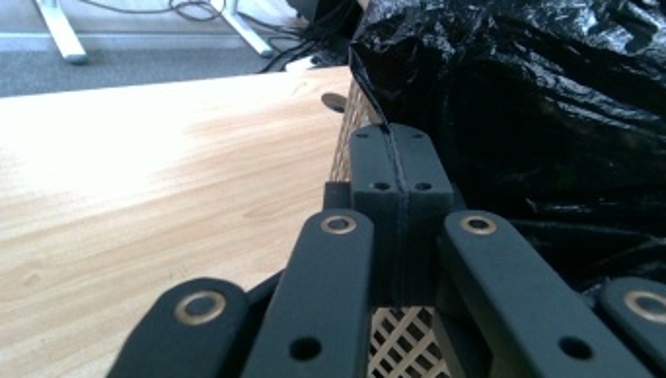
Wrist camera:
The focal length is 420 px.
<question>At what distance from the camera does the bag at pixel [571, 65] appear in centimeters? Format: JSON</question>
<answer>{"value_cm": 10.4}</answer>
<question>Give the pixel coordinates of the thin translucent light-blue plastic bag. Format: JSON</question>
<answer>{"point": null}</answer>
